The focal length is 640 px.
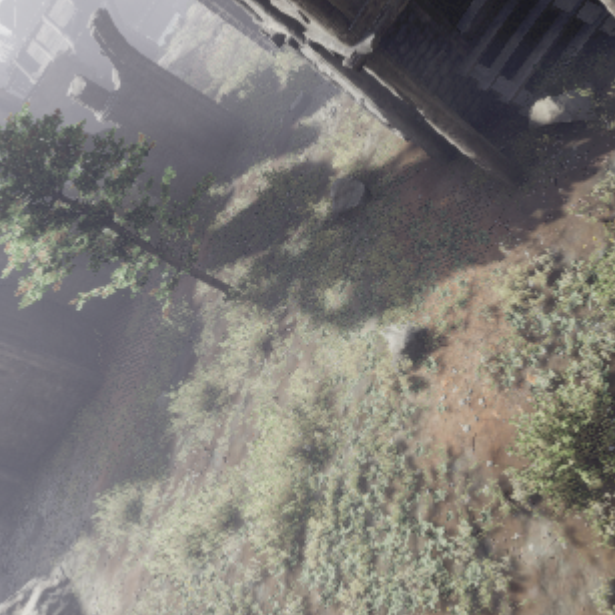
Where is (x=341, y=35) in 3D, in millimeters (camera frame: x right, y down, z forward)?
(546, -4385, 9657)

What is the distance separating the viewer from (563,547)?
8943 mm

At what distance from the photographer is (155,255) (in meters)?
18.2

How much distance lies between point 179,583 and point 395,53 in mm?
12061

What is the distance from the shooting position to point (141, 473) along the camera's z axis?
60.5ft

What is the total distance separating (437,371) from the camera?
465 inches

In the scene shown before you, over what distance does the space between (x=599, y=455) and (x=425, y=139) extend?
7254mm

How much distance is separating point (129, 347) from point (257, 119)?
32.1ft

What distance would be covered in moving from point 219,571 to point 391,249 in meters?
7.52

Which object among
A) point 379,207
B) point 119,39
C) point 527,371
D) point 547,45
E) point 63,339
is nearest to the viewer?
point 527,371

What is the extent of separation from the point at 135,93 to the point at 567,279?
18.8 m

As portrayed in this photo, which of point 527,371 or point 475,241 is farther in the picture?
point 475,241

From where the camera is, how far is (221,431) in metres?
16.6

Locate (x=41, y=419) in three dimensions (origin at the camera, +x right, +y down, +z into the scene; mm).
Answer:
(-9746, 3840, 24580)

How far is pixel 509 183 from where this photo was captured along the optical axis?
12.0 meters

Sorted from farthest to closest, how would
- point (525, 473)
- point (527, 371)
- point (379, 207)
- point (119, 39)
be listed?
point (119, 39), point (379, 207), point (527, 371), point (525, 473)

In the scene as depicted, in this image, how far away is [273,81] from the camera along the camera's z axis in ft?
82.4

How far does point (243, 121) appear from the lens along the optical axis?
82.6ft

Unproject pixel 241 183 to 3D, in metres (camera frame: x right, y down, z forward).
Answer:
(-2.38, -4.56, 22.58)

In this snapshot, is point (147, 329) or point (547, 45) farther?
point (147, 329)

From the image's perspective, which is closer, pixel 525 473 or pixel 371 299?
pixel 525 473

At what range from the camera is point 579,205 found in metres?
10.8

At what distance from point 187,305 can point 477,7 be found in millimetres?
13063
